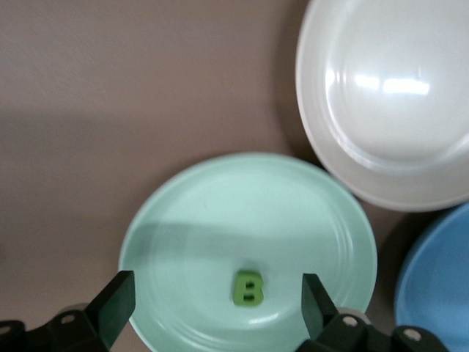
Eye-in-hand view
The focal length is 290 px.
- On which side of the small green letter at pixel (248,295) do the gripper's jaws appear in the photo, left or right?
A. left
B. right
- A. left
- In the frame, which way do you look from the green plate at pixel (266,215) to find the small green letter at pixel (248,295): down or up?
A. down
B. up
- A. down
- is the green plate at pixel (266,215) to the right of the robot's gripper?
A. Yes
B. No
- A. Yes
